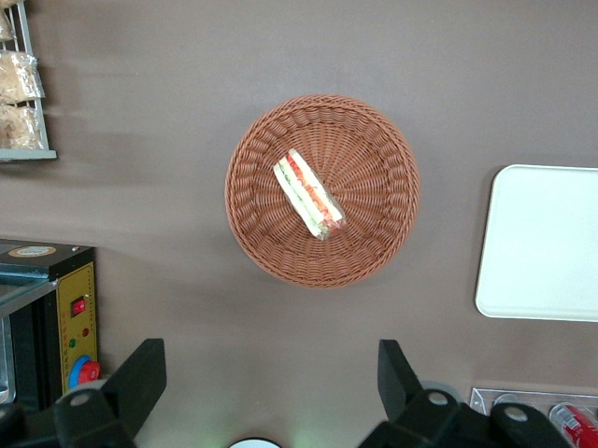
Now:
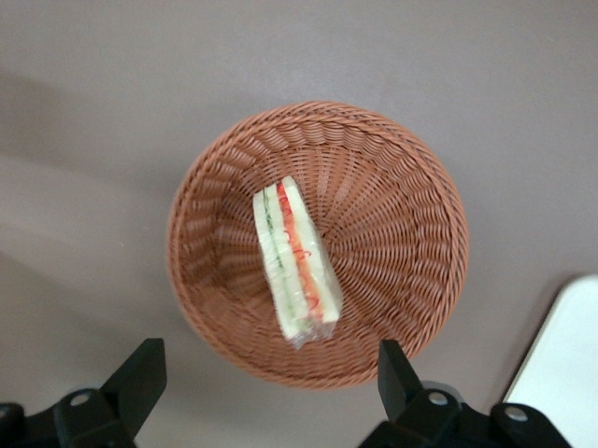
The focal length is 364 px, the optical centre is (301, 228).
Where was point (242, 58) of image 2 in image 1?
[244, 84]
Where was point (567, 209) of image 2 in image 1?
[479, 124]
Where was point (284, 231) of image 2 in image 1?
[297, 179]
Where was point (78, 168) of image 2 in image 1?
[157, 182]
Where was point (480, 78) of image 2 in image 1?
[396, 56]
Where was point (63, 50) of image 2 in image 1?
[134, 110]
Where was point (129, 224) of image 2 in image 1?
[196, 210]
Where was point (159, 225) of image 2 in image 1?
[216, 206]
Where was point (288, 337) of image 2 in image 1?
[315, 236]
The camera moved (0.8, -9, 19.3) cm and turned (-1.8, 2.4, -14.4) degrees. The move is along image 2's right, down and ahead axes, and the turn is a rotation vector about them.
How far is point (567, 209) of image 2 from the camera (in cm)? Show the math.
In image 1: (479, 124)
Lens distortion: small
Corrected for the turn = (479, 124) rotated by (1.8, -2.4, 14.4) degrees = (483, 159)
Parallax in x = 483 - 567 = -84 px
Pixels from centre = 483 - 301 = 182 px
Depth = (focal length * move right - pixels from centre * move ahead) / parallax = (364 * 0.8 - 182 * 19.3) / (-84) = (291.2 - 3512.6) / (-84) = -3221.4 / (-84) = 38.4 cm
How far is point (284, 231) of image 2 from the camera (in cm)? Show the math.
In image 1: (297, 179)
Lens distortion: small
Corrected for the turn = (297, 179) rotated by (1.8, -2.4, 14.4) degrees = (296, 166)
Parallax in y = 166 - 231 = -65 px
Pixels from centre = 166 - 228 = -62 px
Depth = (focal length * move down - pixels from centre * move ahead) / parallax = (364 * (-9) - (-62) * 19.3) / (-65) = (-3276 - (-1196.6)) / (-65) = -2079.4 / (-65) = 32.0 cm
